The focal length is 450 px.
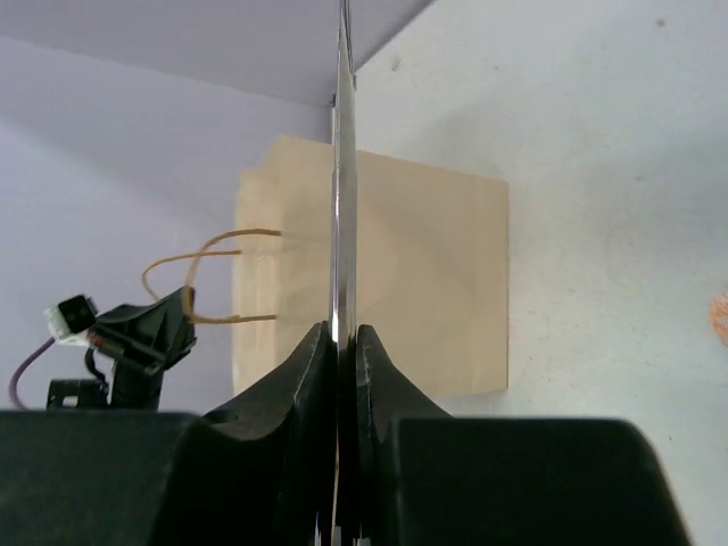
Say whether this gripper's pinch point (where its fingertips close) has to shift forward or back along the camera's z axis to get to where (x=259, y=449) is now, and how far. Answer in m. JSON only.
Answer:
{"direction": "back", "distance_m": 0.099}

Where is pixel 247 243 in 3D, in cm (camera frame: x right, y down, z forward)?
(-12.6, -3.9, 48.0)

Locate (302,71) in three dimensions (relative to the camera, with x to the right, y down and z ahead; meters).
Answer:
(-0.130, -0.435, 0.924)

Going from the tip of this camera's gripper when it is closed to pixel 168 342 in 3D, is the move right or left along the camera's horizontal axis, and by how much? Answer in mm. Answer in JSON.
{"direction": "left", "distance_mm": 219}

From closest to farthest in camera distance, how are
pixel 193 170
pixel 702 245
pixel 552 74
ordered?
pixel 702 245, pixel 552 74, pixel 193 170

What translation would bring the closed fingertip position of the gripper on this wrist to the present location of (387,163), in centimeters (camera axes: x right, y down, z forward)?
(3.1, -14.0, 32.2)

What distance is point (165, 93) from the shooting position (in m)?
0.904

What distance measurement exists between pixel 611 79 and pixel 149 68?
84.5 centimetres

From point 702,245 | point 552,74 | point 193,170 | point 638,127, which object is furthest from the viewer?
point 193,170

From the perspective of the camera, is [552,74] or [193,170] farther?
[193,170]

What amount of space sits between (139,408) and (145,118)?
0.609m

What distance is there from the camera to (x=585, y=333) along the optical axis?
0.467 metres

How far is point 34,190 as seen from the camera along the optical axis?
0.791 m

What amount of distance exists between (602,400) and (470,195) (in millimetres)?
266

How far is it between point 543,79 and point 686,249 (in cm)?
25.8

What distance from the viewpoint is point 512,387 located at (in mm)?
551

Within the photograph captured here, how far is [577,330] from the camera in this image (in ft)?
1.558

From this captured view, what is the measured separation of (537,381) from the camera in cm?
51.7

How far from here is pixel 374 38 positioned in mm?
824

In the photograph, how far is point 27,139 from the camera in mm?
789

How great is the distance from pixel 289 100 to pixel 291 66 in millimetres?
137

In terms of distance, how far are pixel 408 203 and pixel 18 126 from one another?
74.7cm

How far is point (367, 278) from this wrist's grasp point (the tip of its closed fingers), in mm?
315

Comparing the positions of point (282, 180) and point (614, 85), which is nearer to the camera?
point (282, 180)

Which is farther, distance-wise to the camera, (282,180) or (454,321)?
(454,321)

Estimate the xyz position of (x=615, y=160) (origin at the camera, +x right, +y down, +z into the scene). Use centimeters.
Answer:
(25.1, -11.8, 44.0)

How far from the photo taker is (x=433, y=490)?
0.103ft
